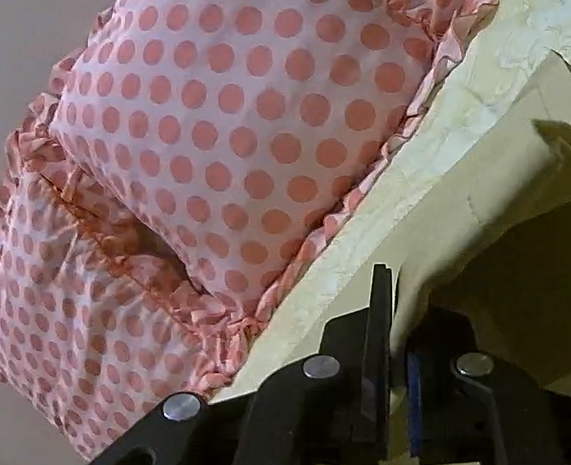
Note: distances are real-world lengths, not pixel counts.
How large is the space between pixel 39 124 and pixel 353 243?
51.9 centimetres

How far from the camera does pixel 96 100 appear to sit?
1.559 feet

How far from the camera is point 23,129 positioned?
0.605 meters

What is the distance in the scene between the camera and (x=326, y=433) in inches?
2.99

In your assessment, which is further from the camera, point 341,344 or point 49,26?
point 49,26

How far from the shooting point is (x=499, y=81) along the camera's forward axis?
25.0 centimetres

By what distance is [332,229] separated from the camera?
41.5 cm

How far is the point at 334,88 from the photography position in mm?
384

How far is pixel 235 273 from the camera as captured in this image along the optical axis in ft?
1.585

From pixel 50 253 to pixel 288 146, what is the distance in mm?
403

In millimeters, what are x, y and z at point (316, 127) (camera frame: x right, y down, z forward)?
(27, -93, 397)

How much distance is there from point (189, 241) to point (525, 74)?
376 millimetres

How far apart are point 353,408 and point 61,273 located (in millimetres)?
615

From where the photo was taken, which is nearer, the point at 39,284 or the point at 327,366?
the point at 327,366

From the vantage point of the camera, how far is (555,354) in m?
0.120

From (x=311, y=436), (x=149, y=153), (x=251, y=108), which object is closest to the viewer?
(x=311, y=436)

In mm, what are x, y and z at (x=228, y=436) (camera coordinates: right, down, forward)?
(-12, 38, 79)

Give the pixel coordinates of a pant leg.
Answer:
(516,185)
